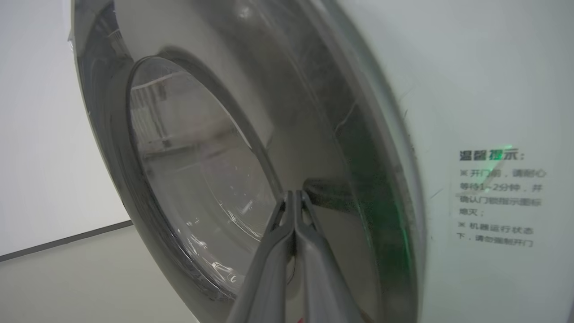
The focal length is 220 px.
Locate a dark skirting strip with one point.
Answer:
[67,240]

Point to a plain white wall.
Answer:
(36,135)

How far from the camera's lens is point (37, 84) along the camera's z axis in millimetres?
808
